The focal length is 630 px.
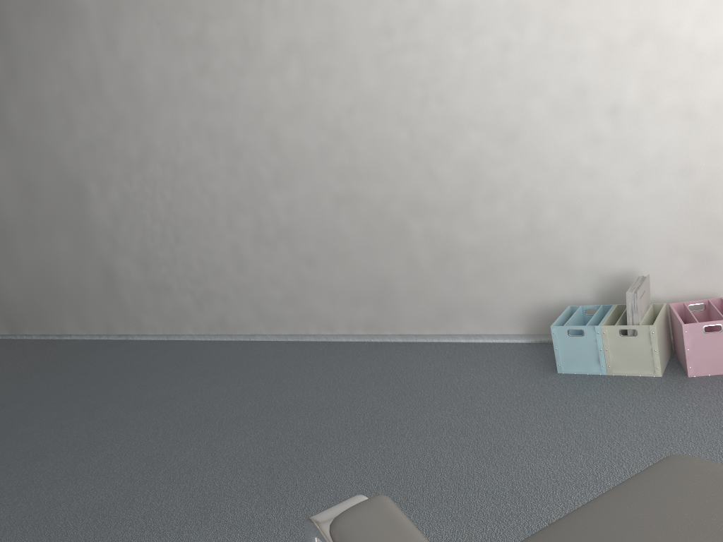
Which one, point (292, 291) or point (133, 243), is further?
point (133, 243)

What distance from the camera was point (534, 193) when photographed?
2.63 m

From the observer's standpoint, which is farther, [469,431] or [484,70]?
[484,70]

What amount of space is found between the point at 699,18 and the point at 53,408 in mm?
3456

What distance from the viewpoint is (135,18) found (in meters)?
3.65

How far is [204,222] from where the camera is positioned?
3818 millimetres

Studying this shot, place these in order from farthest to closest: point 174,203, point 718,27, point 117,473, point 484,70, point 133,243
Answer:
point 133,243 > point 174,203 > point 484,70 > point 117,473 > point 718,27

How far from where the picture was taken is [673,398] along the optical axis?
2.04 m

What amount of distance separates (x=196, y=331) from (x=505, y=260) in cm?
226

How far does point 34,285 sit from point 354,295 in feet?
10.7

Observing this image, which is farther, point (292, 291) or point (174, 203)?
point (174, 203)

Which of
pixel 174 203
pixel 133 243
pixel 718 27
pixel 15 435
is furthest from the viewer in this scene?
pixel 133 243

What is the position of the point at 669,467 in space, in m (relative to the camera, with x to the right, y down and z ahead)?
(0.38, 0.24, 0.78)

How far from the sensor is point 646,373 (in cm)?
223

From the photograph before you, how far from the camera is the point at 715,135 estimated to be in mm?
2211

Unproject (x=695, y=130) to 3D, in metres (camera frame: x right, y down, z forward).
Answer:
(1.20, -0.50, 2.24)

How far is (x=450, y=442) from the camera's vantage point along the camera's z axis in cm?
208

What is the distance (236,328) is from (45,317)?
2.28 metres

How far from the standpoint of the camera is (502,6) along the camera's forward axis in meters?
2.49

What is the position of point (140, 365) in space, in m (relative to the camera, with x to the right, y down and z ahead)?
(-1.35, 0.58, 3.82)

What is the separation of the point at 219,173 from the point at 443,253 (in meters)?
1.46

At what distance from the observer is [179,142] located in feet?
12.3

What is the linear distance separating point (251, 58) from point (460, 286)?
63.2 inches
